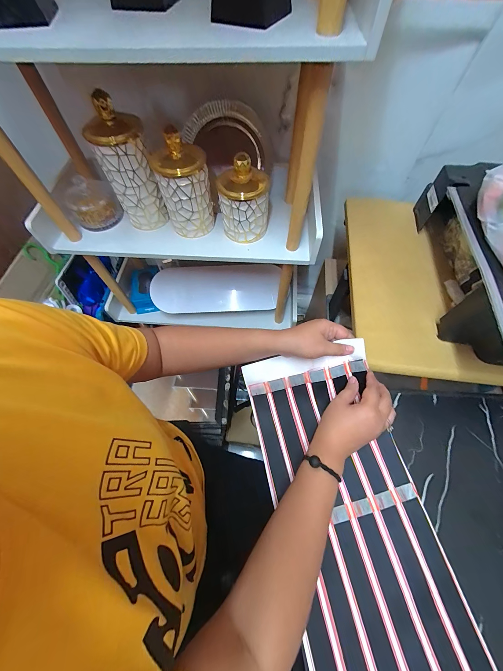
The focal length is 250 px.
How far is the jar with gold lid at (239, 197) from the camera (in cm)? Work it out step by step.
Edges: (242, 151), (242, 243)
Physical span ~ 18.9 cm
Apparent span = 243 - 151 = 92 px
Distance = focal length * physical span / apparent span = 250 * 18.9 / 92 = 51.4 cm
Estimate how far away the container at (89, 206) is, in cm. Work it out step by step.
Edges: (74, 175), (110, 229)
Physical span ~ 15.0 cm
Apparent span = sqrt((110 - 74)**2 + (229 - 175)**2) = 65 px
Distance = focal length * physical span / apparent span = 250 * 15.0 / 65 = 57.7 cm
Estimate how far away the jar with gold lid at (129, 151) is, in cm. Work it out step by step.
Edges: (92, 91), (164, 224)
Physical span ~ 31.3 cm
Apparent span = sqrt((164 - 92)**2 + (224 - 91)**2) = 151 px
Distance = focal length * physical span / apparent span = 250 * 31.3 / 151 = 51.8 cm
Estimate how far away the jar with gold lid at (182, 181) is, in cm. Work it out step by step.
Edges: (166, 126), (205, 235)
Physical span ~ 24.1 cm
Apparent span = sqrt((205 - 166)**2 + (235 - 126)**2) = 116 px
Distance = focal length * physical span / apparent span = 250 * 24.1 / 116 = 51.9 cm
